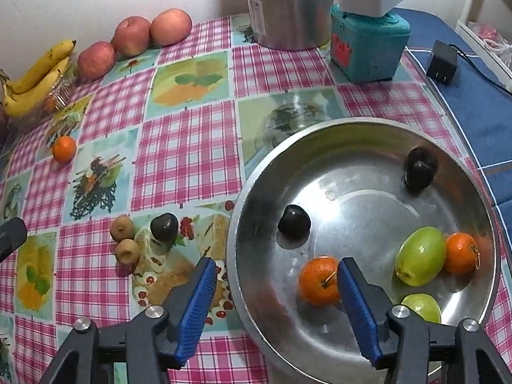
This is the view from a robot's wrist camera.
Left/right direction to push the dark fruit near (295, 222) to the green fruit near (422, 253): right.
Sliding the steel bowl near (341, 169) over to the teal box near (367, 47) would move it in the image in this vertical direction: up.
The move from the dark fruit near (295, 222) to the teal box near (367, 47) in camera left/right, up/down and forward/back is 3.3 inches right, 7.2 inches up and 1.2 inches forward.
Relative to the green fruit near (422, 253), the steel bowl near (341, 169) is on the left in the image.
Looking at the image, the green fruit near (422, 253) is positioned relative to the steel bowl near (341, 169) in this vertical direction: down.
